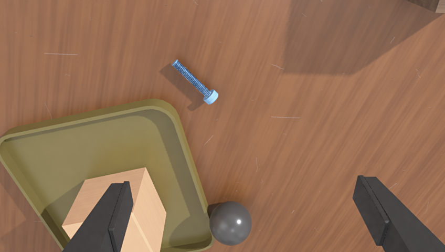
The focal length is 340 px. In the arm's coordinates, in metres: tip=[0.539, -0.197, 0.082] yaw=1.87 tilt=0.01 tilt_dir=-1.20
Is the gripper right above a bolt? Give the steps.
Bolt: pixel (196, 83)
Going straight down, the gripper lands at: (230, 58)
Gap right in the picture ≈ -0.026 m
Gap up in the picture ≈ -0.015 m
Picture right, in the arm's axes = (cos(yaw), sin(yaw)) = (cos(1.87), sin(1.87)) = (-0.295, 0.956)
Picture up, in the arm's axes = (-sin(yaw), cos(yaw)) = (-0.956, -0.295)
Move = gap right * picture right + gap up * picture up = -0.026 * (-0.295, 0.956) + (-0.015) * (-0.956, -0.295) = (0.022, -0.020) m
New position = tip + move = (0.539, -0.197) + (0.022, -0.020) = (0.561, -0.217) m
Length of the move = sqrt(0.022^2 + (-0.020)^2) = 0.030 m
Lined up (within 0.02 m)? 0.030 >= 0.02, so no
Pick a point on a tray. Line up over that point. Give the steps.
Tray: pixel (108, 150)
Going straight down, the gripper lands at: (230, 58)
Gap right in the picture ≈ -0.105 m
Gap up in the picture ≈ -0.080 m
Picture right, in the arm's axes = (cos(yaw), sin(yaw)) = (cos(1.87), sin(1.87)) = (-0.295, 0.956)
Picture up, in the arm's axes = (-sin(yaw), cos(yaw)) = (-0.956, -0.295)
Move = gap right * picture right + gap up * picture up = -0.105 * (-0.295, 0.956) + (-0.080) * (-0.956, -0.295) = (0.107, -0.077) m
New position = tip + move = (0.539, -0.197) + (0.107, -0.077) = (0.646, -0.274) m
Length of the move = sqrt(0.107^2 + (-0.077)^2) = 0.132 m
Lined up before moving (within 0.02 m)? 0.132 >= 0.02, so no
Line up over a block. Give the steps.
Block: pixel (141, 215)
Going straight down, the gripper lands at: (230, 58)
Gap right in the picture ≈ -0.071 m
Gap up in the picture ≈ -0.110 m
Picture right, in the arm's axes = (cos(yaw), sin(yaw)) = (cos(1.87), sin(1.87)) = (-0.295, 0.956)
Picture up, in the arm's axes = (-sin(yaw), cos(yaw)) = (-0.956, -0.295)
Move = gap right * picture right + gap up * picture up = -0.071 * (-0.295, 0.956) + (-0.110) * (-0.956, -0.295) = (0.126, -0.035) m
New position = tip + move = (0.539, -0.197) + (0.126, -0.035) = (0.665, -0.232) m
Length of the move = sqrt(0.126^2 + (-0.035)^2) = 0.131 m
Lined up before moving (within 0.02 m)? 0.131 >= 0.02, so no
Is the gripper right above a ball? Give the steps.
Ball: pixel (230, 223)
Going straight down, the gripper lands at: (230, 58)
Gap right in the picture ≈ 0.000 m
Gap up in the picture ≈ -0.137 m
Picture right, in the arm's axes = (cos(yaw), sin(yaw)) = (cos(1.87), sin(1.87)) = (-0.295, 0.956)
Picture up, in the arm's axes = (-sin(yaw), cos(yaw)) = (-0.956, -0.295)
Move = gap right * picture right + gap up * picture up = 0.000 * (-0.295, 0.956) + (-0.137) * (-0.956, -0.295) = (0.131, 0.040) m
New position = tip + move = (0.539, -0.197) + (0.131, 0.040) = (0.670, -0.157) m
Length of the move = sqrt(0.131^2 + 0.040^2) = 0.137 m
Lined up (within 0.02 m)? 0.137 >= 0.02, so no
